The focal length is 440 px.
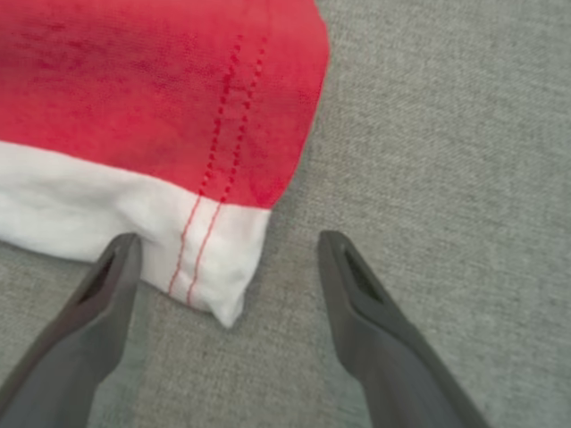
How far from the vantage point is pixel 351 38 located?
130 millimetres

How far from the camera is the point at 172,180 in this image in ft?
0.297

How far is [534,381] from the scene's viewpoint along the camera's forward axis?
0.106 metres

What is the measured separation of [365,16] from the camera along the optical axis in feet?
0.439

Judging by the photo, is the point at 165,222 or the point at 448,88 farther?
the point at 448,88

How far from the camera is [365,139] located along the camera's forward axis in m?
0.119

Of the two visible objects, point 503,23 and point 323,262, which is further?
point 503,23

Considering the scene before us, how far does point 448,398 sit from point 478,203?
6.1cm

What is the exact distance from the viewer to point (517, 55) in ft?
0.447

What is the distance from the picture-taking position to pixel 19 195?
90 mm

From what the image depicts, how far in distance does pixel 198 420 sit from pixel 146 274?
0.111ft

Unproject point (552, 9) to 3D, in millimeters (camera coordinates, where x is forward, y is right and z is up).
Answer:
(146, 81, 63)

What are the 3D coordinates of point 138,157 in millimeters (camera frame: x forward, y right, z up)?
(90, -31, 12)

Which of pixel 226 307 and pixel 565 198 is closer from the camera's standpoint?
pixel 226 307

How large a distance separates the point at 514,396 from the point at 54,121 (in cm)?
11.7

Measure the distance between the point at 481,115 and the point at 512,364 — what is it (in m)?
0.063

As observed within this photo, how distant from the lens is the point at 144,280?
10.1 centimetres

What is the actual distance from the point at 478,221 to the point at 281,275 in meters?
0.050

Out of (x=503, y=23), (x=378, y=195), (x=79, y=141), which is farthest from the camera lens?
(x=503, y=23)

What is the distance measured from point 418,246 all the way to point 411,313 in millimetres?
16

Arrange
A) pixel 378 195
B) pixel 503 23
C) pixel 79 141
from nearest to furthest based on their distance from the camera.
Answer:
pixel 79 141, pixel 378 195, pixel 503 23

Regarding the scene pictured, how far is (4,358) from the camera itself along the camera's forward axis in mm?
93

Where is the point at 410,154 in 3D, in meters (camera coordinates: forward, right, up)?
(0.120, 0.032, 0.015)
